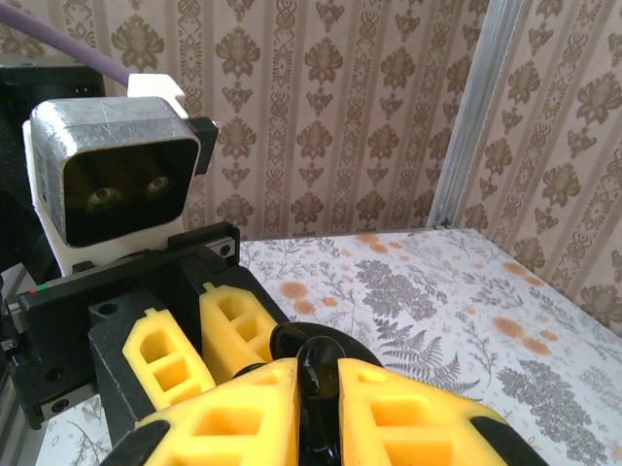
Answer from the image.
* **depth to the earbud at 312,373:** 8.7 centimeters.
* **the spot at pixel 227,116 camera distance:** 62.4 centimeters.
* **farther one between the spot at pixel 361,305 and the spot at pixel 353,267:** The spot at pixel 353,267.
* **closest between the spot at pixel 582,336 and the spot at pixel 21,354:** The spot at pixel 21,354.
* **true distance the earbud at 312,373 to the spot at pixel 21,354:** 11.4 centimeters.
